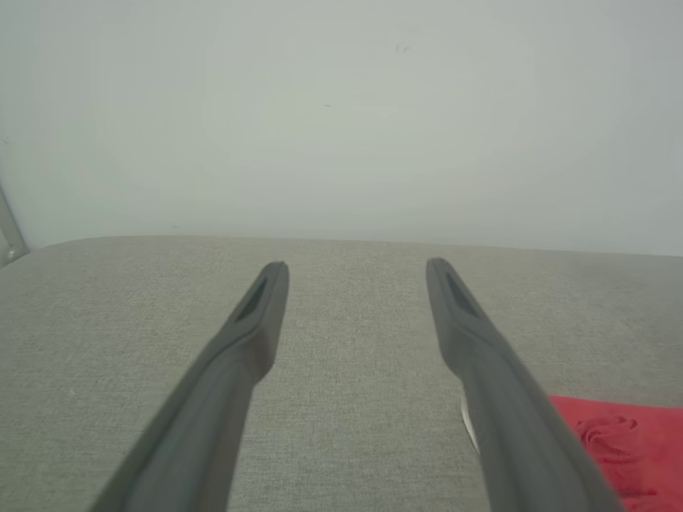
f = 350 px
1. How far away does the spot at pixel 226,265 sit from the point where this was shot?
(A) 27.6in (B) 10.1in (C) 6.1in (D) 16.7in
D
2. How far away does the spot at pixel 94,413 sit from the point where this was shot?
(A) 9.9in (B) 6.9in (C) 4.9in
A
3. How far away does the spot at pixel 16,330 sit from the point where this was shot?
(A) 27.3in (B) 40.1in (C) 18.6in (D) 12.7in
D
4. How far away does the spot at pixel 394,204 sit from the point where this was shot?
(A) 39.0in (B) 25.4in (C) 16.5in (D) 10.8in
B
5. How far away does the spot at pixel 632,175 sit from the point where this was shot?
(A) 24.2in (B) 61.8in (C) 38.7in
A
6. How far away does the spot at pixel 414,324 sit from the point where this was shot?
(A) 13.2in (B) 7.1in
A
